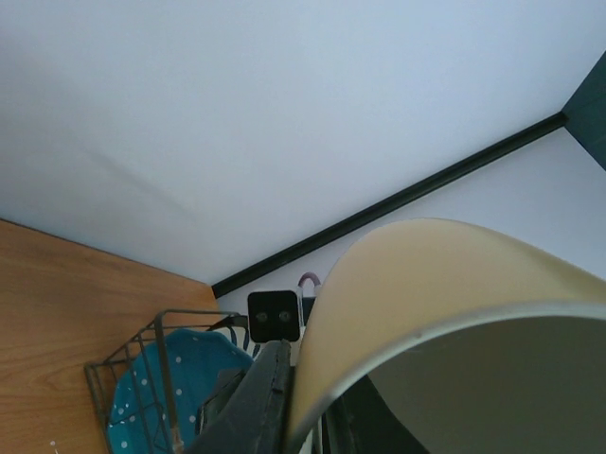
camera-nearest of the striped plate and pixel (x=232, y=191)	no striped plate visible
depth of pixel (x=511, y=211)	82 cm
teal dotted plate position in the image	(x=180, y=378)
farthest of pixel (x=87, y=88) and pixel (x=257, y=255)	pixel (x=257, y=255)
